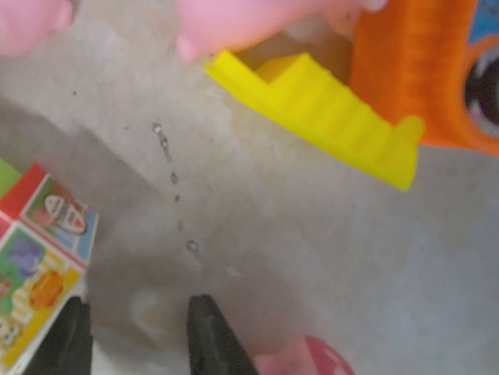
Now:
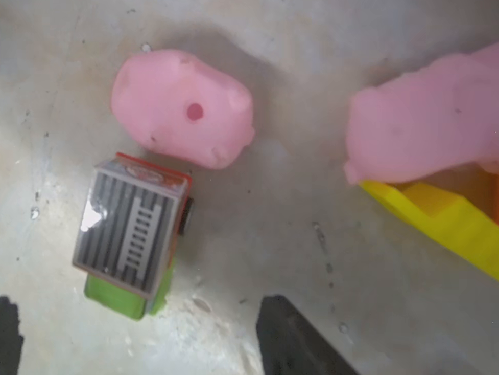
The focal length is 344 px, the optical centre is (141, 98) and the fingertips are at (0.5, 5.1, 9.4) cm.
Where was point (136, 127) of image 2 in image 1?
out of view
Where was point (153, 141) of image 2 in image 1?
out of view
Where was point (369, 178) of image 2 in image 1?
[203, 47]
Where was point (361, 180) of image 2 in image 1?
[198, 55]
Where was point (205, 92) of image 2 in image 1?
out of view
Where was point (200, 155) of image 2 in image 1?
out of view
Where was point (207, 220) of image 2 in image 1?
[25, 136]
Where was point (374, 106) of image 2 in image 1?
out of view
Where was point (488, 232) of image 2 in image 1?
[334, 96]
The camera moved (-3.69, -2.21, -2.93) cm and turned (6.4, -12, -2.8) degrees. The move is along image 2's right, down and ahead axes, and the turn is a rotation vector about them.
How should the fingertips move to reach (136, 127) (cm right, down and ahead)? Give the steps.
Same point in image 1: out of view, so can't triangulate
Estimated depth ≈ 10.5 cm
Right of the camera = (x − centre x) × depth / focal length = (136 − 141) × 10.5 / 344 = -0.2 cm
Down from the camera = (y − centre y) × depth / focal length = (127 − 98) × 10.5 / 344 = 0.9 cm
From the fingertips = (right, down, depth) − fingertips = (-0.2, 0.9, 10.5) − (0.5, 5.1, 9.4) = (-0.7, -4.2, 1.1) cm
Between the fingers? no
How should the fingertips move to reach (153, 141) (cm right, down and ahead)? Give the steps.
Same point in image 1: out of view, so can't triangulate
Estimated depth ≈ 10.4 cm
Right of the camera = (x − centre x) × depth / focal length = (153 − 141) × 10.4 / 344 = 0.4 cm
Down from the camera = (y − centre y) × depth / focal length = (141 − 98) × 10.4 / 344 = 1.3 cm
From the fingertips = (right, down, depth) − fingertips = (0.4, 1.3, 10.4) − (0.5, 5.1, 9.4) = (-0.1, -3.8, 1.0) cm
Between the fingers? no
